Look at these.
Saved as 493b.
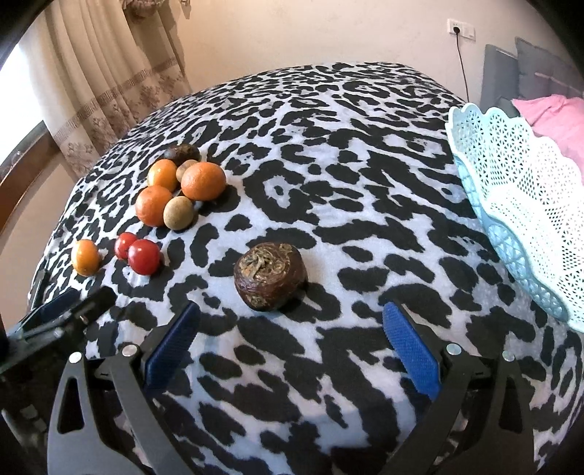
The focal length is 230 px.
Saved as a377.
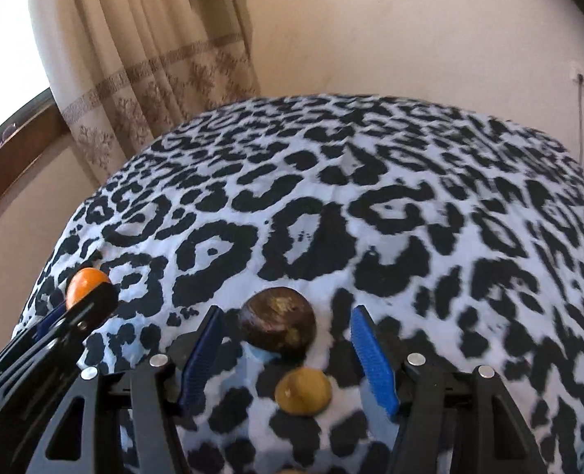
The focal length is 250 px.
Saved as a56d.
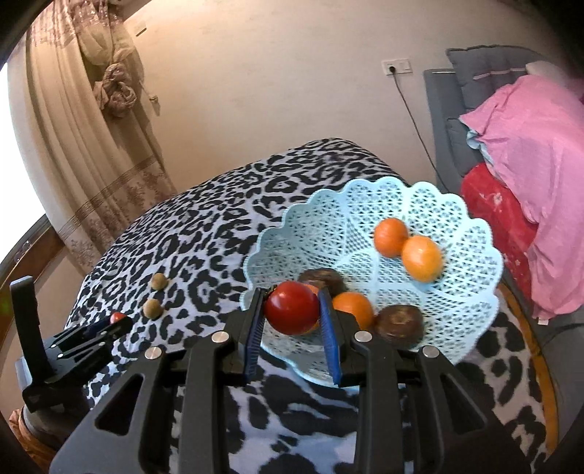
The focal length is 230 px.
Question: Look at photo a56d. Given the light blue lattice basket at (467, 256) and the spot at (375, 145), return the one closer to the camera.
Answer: the light blue lattice basket at (467, 256)

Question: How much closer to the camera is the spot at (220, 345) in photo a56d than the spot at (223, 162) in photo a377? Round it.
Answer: 8 in

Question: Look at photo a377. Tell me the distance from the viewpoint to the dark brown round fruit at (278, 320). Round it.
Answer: 5 in

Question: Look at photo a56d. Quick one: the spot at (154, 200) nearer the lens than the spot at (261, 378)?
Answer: no

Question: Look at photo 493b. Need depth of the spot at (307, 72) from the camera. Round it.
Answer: 14 in

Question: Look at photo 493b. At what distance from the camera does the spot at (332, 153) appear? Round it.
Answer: 8 in

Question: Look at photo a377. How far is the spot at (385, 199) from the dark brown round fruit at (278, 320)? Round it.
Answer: 5 in

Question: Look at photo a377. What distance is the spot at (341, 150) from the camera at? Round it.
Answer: 10 in

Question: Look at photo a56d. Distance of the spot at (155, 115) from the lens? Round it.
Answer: 42 in

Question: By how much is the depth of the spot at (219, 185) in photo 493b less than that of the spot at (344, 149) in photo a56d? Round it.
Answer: 12 in

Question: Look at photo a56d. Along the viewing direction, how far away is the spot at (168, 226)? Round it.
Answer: 19 in

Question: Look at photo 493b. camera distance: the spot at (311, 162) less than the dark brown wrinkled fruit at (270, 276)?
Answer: no

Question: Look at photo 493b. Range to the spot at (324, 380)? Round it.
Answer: 4 in

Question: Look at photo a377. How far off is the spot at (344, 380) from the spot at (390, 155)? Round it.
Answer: 8 in

